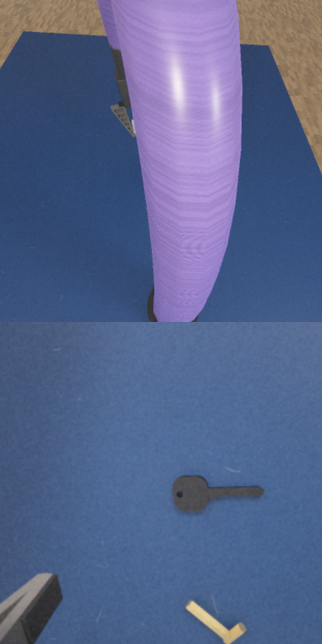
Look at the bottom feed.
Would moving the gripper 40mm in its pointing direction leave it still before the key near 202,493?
yes
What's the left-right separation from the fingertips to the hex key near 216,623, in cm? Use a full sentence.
With respect to the gripper tips, the lateral displacement of the hex key near 216,623 is 1.5cm right.
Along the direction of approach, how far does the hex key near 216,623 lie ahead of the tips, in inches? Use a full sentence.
In the gripper's forward direction, the gap from the tips to the hex key near 216,623 measures 2.7in.
